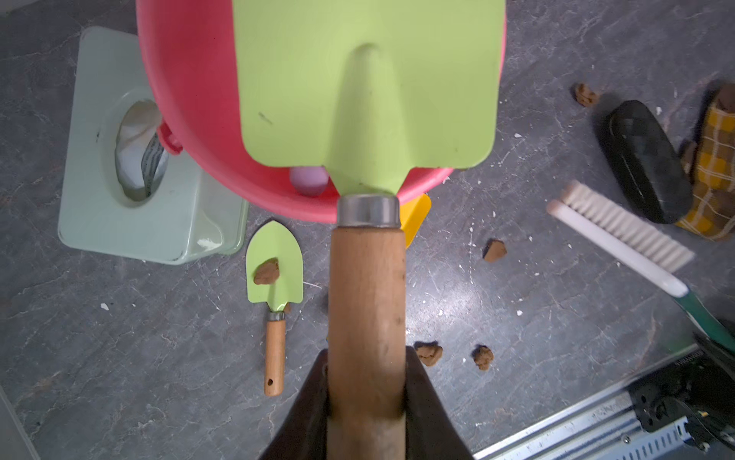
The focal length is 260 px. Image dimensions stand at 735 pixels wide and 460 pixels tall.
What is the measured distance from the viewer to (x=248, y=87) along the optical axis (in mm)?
68

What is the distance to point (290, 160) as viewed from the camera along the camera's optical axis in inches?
2.84

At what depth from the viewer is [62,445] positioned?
1.059ft

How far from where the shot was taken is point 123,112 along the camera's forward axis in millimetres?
216

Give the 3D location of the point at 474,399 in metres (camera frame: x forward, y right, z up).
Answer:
(0.356, 0.150, -0.233)

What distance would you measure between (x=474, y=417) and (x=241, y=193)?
1.343ft

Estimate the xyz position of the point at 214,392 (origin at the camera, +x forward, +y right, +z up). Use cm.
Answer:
(33.2, -19.6, -20.8)

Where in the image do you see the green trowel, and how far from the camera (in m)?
(369, 99), 0.066 m

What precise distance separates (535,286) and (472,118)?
0.37 meters

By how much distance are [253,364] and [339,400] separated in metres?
0.33

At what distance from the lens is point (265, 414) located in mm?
338

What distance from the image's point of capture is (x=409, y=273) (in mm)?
339

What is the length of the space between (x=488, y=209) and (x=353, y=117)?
0.32m

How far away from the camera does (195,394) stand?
0.33 meters

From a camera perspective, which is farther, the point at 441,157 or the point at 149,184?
the point at 149,184

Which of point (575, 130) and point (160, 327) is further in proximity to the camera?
point (575, 130)

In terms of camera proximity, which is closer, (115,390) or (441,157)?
(441,157)

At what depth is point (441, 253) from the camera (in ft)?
1.12
